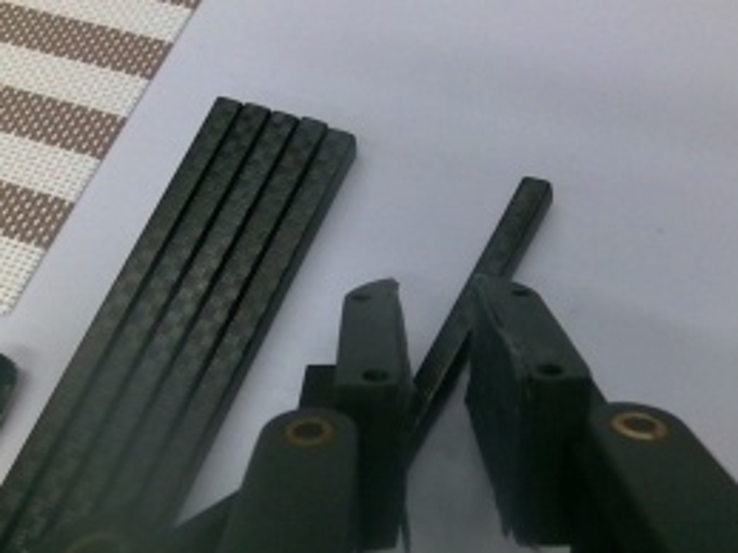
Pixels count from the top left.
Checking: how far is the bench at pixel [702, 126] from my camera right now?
13.1 cm
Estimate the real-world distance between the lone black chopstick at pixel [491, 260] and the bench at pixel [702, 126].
5.8 cm
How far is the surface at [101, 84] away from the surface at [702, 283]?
13.5 cm
